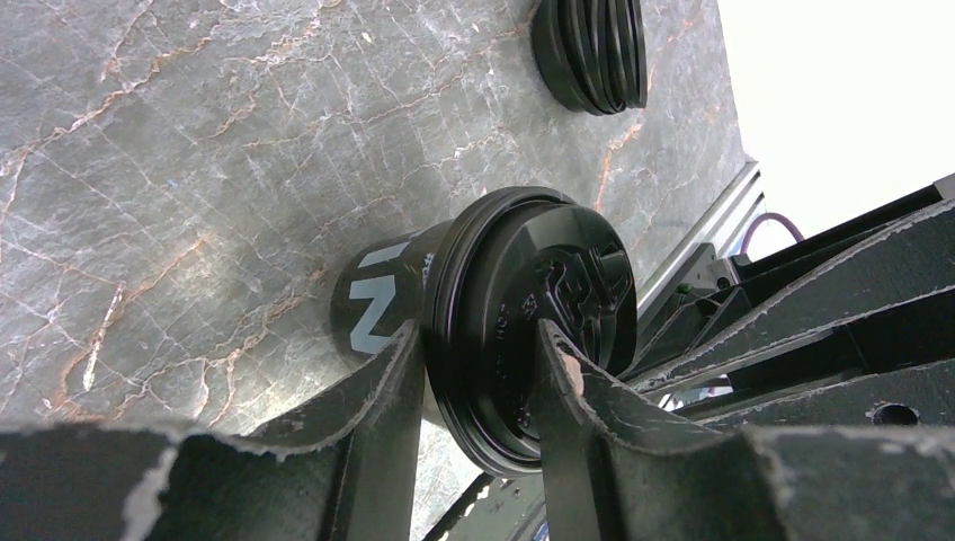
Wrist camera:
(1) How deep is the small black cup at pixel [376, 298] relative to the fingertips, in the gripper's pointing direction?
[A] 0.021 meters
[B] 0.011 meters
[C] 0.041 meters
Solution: A
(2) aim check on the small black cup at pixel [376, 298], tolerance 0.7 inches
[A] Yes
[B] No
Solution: B
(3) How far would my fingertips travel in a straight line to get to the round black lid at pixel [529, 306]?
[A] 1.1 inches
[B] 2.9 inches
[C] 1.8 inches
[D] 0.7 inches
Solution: D
